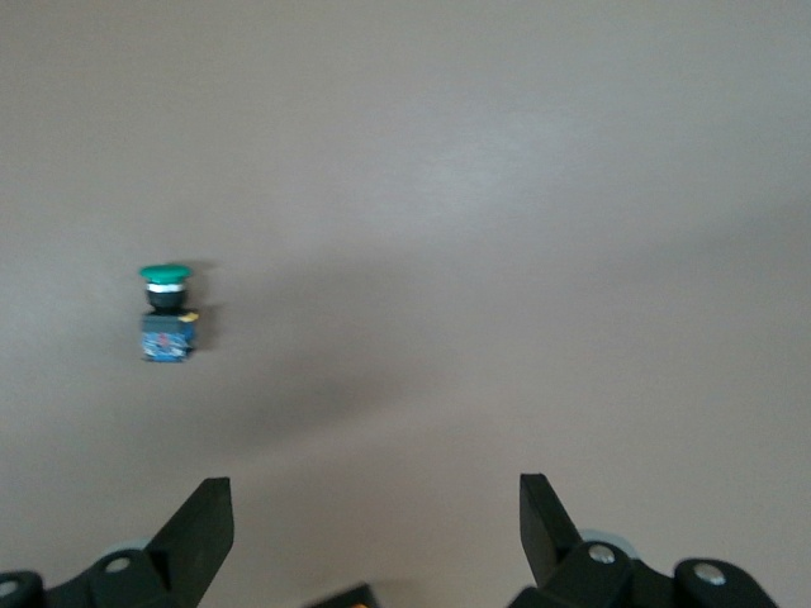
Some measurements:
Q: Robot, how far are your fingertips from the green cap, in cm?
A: Approx. 31.2 centimeters
